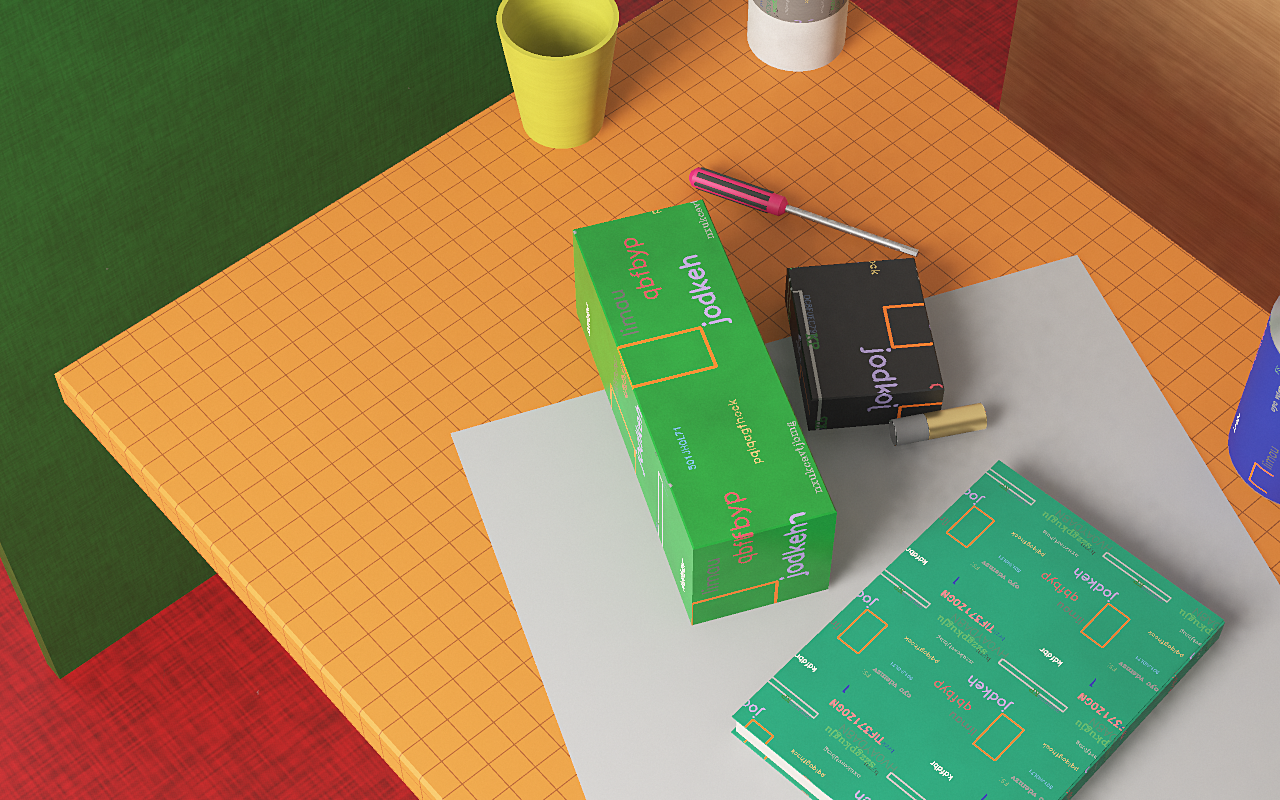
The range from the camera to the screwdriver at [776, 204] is 1.27 metres.
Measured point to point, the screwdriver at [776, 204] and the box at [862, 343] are 0.12 metres apart.
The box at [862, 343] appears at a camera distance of 1.19 metres.
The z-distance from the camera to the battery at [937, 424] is 1.17 metres.
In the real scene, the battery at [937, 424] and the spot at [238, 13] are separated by 0.59 metres, point to point.
